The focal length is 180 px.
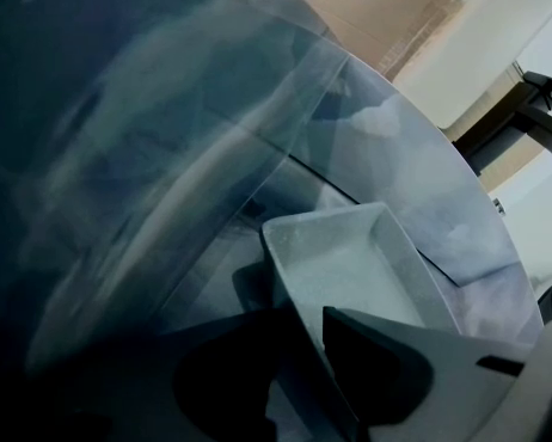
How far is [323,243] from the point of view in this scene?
5.59 inches

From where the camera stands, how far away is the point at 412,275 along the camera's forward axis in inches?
6.28

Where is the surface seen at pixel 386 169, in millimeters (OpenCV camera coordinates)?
(124, -60, 178)

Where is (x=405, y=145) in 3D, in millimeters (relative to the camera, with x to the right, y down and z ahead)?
(132, -80, 150)

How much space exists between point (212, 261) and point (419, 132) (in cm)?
21.9

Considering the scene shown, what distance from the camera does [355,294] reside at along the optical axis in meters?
0.14

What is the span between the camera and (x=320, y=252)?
148 mm

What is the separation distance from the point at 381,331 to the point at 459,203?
0.704ft

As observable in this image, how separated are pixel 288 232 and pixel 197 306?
0.240 feet

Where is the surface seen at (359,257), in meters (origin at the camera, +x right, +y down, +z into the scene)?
(0.084, 0.037, 0.169)

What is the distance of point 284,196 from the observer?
183 mm

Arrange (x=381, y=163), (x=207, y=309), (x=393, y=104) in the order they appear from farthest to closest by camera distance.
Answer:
(x=381, y=163) → (x=393, y=104) → (x=207, y=309)

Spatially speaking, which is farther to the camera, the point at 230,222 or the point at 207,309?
the point at 230,222

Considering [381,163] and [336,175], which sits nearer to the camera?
[381,163]

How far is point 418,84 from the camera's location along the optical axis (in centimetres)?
10.9

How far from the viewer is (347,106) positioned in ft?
0.51

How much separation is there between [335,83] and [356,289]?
196 millimetres

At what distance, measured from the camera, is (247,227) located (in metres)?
0.15

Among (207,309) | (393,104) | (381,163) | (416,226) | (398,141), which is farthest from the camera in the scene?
(416,226)

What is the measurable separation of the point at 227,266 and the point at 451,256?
0.32 meters

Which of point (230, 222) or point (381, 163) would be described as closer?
point (230, 222)

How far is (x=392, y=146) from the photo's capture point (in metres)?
0.16

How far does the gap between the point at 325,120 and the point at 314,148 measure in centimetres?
3.7
